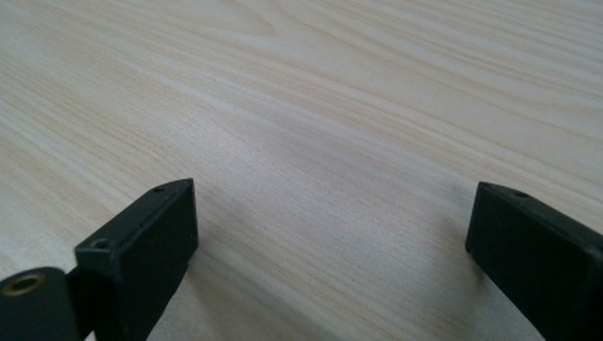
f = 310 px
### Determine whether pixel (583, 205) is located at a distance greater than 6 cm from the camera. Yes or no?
Yes.

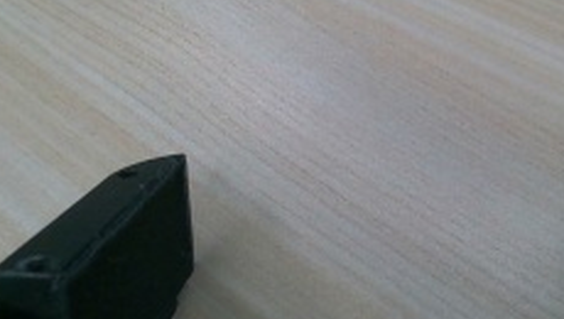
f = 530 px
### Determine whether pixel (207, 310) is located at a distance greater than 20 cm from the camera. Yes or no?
No.

